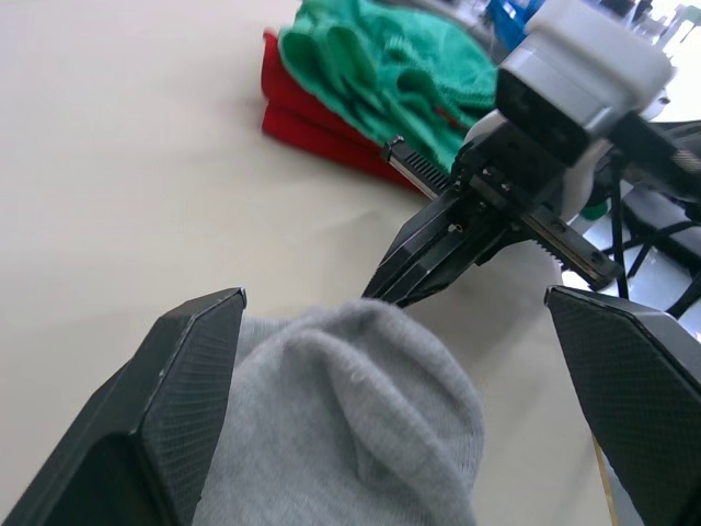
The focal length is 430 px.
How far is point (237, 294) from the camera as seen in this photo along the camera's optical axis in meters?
0.10

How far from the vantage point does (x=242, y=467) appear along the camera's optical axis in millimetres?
101

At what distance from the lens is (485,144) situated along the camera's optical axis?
0.18 m

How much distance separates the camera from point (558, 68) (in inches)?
5.03

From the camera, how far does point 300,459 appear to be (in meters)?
0.11

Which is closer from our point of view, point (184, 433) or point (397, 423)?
point (184, 433)

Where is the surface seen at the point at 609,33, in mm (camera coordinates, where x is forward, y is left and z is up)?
(122, -74, 65)

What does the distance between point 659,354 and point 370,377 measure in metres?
0.06

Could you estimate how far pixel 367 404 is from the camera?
10.5 cm

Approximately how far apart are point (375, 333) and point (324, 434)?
1.24 inches

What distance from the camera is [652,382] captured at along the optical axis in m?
0.07

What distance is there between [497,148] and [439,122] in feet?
0.32

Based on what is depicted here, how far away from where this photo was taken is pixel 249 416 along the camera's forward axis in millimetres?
106

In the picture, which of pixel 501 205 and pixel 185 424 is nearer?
pixel 185 424

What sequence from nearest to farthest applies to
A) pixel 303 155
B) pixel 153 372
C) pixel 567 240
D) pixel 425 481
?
pixel 153 372 < pixel 425 481 < pixel 567 240 < pixel 303 155

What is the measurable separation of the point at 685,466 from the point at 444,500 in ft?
0.18

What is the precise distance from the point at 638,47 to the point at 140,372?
0.15m

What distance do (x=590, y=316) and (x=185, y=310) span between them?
76mm

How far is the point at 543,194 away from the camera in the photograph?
6.88 inches

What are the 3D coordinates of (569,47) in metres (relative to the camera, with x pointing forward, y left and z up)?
(0.125, -0.064, 0.063)

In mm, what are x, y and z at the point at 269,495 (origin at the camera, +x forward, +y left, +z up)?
(101, 19, -55)

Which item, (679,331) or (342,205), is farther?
(342,205)

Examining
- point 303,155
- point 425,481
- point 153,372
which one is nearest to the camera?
point 153,372
